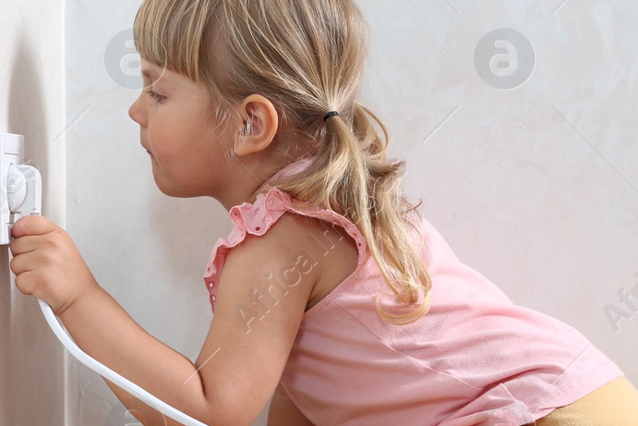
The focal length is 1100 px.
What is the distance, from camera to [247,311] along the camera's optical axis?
39.4 inches

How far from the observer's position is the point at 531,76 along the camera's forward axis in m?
1.17

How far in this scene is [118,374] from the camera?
0.96m

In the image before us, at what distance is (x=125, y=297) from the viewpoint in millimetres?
1190

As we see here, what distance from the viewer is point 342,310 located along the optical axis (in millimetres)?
1035

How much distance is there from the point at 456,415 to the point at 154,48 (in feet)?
1.49

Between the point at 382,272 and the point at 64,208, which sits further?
the point at 64,208

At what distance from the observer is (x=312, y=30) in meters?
1.05

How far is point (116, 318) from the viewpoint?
991 millimetres

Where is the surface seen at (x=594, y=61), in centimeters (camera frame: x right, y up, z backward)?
(29, 16, -117)

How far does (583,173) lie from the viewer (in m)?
1.16

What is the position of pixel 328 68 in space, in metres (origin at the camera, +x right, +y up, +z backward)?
(0.01, 0.14, -1.06)

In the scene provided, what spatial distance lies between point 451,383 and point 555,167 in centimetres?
28

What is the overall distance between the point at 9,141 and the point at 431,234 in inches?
16.5

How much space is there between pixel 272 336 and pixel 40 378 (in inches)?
10.5

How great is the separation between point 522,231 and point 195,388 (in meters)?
0.40

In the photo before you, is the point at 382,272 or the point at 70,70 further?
the point at 70,70

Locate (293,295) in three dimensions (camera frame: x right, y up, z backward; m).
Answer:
(-0.02, -0.08, -1.01)

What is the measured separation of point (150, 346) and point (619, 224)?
514mm

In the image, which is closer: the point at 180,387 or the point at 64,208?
the point at 180,387

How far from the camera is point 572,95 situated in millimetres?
1167
